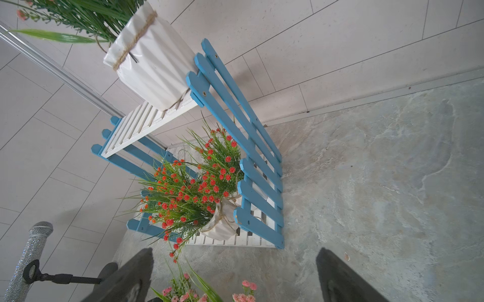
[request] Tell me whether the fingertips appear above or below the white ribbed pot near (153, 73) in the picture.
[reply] below
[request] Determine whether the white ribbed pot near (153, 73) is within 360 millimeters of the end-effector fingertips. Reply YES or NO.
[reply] YES
